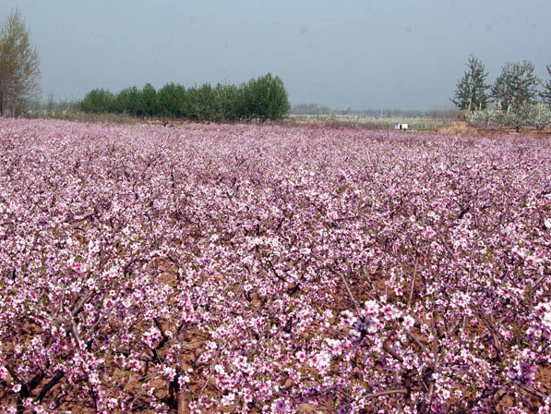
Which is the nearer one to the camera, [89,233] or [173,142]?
[89,233]

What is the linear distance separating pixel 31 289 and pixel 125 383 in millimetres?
1259

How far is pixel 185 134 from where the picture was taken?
863 inches

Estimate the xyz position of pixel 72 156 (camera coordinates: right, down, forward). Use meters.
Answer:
(-5.43, -1.35, 10.27)

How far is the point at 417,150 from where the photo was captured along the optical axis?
1518cm

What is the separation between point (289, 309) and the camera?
14.1ft

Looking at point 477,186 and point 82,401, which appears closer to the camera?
point 82,401

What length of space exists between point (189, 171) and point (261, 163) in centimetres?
228

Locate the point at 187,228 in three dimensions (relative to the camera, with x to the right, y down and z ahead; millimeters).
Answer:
(-1382, 340, 6103)

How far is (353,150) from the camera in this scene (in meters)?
15.6

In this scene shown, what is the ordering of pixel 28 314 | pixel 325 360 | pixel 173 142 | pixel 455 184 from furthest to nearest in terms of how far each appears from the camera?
pixel 173 142, pixel 455 184, pixel 28 314, pixel 325 360

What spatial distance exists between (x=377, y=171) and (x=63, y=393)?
8370mm

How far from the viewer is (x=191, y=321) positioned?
3410mm

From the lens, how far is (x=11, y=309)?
12.3 feet

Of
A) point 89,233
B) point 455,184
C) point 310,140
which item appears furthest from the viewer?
point 310,140

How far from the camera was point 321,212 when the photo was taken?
609 cm

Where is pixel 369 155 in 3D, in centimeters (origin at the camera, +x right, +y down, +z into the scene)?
(317, -173, 1329)

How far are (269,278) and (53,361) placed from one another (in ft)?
7.62

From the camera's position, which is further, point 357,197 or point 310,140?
point 310,140

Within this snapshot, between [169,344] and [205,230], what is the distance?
1.96 m

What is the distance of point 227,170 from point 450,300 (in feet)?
22.3

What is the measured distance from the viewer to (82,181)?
305 inches

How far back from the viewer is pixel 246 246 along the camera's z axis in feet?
14.8
